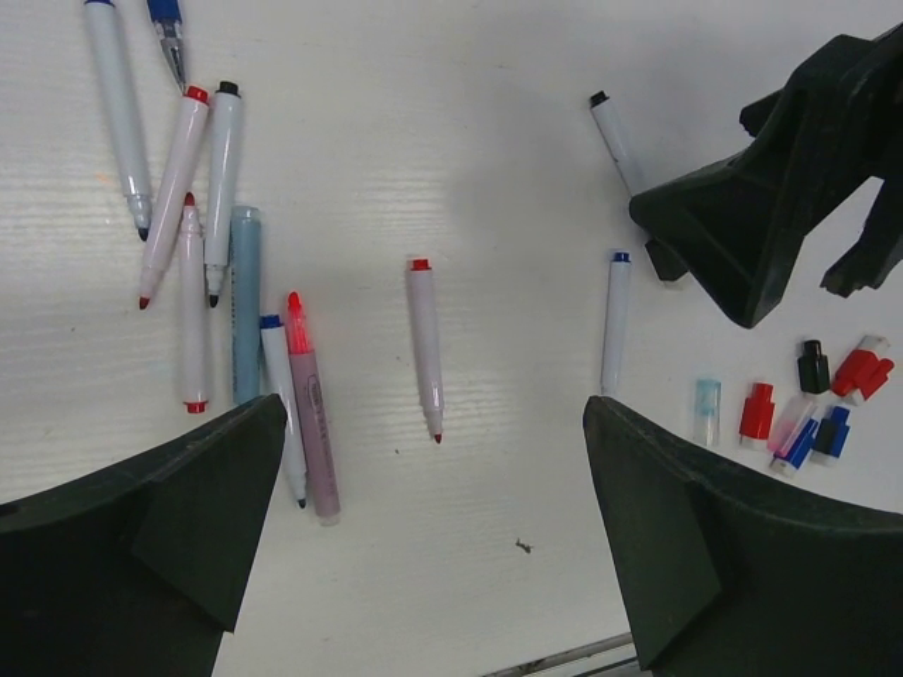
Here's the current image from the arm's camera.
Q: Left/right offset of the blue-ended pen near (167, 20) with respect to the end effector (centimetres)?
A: Left: 10.1 centimetres
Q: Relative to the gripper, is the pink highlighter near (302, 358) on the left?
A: Yes
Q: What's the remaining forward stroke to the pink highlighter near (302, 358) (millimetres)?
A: 63 millimetres
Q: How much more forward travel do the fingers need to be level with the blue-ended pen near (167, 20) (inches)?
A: 5.5 inches
